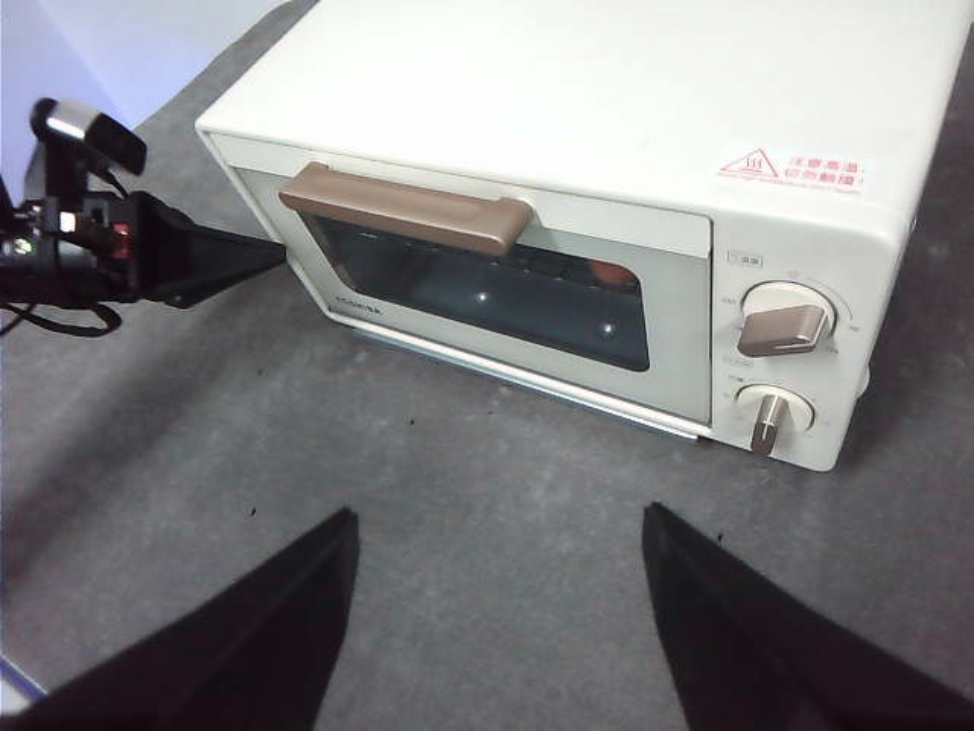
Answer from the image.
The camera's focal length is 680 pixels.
Q: my fingertips and the handle located at (461, 221), less than 36 cm apart? True or false?
A: true
